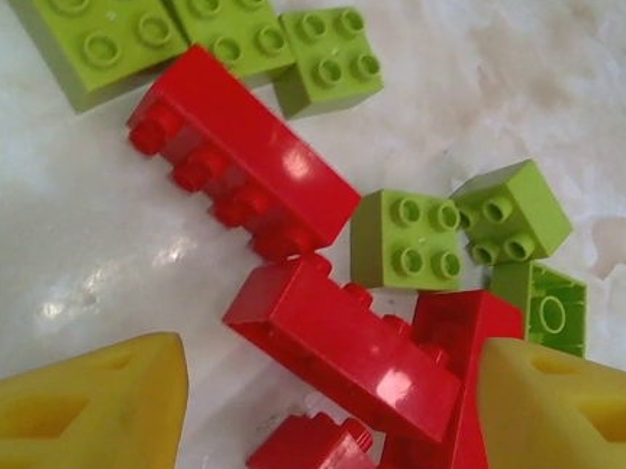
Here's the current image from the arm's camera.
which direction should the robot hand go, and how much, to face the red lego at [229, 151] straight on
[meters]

left: 0.027; up: 0.008

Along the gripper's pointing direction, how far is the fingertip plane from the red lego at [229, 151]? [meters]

0.065

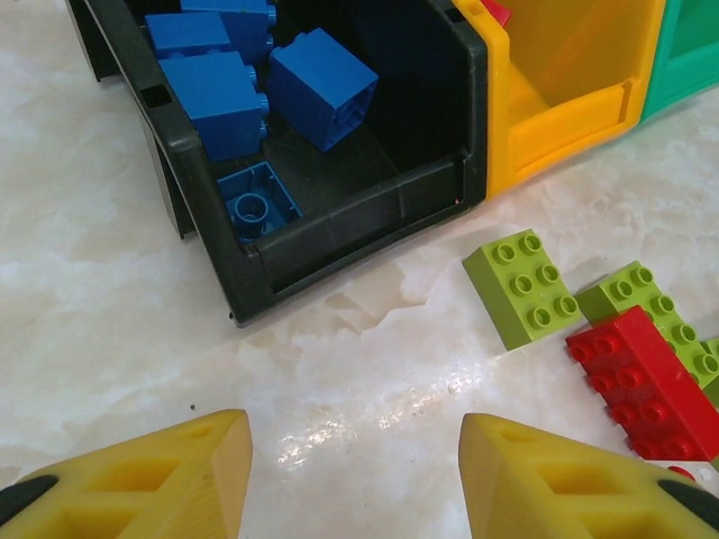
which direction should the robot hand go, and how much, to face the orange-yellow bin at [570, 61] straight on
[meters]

right: 0.123; up: 0.071

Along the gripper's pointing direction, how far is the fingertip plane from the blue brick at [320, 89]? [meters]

0.139

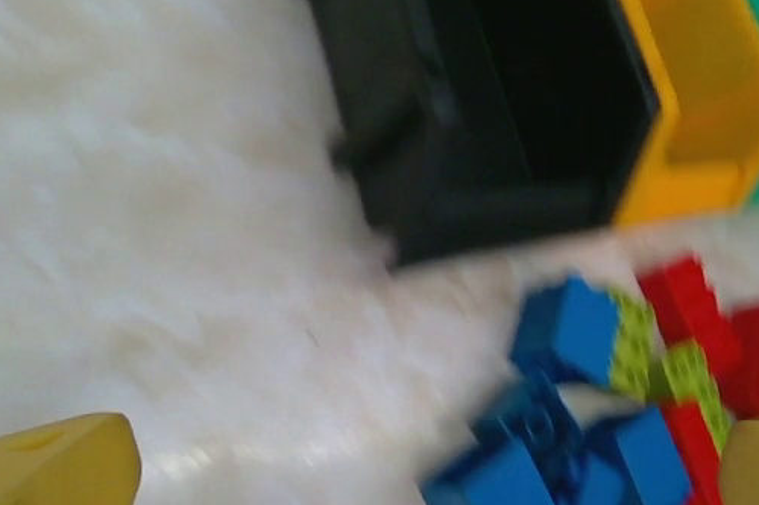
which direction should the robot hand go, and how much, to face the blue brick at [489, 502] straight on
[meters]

right: 0.021; down: 0.104

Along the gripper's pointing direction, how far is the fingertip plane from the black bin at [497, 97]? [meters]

0.245

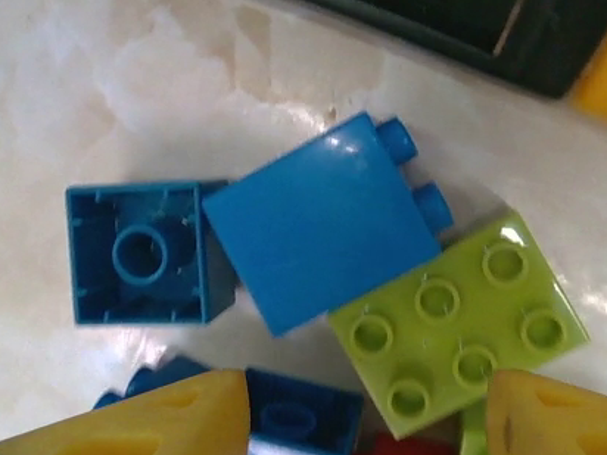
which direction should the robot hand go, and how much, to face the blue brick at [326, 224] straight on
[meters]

left: 0.008; up: 0.015

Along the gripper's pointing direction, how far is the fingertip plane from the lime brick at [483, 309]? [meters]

0.030

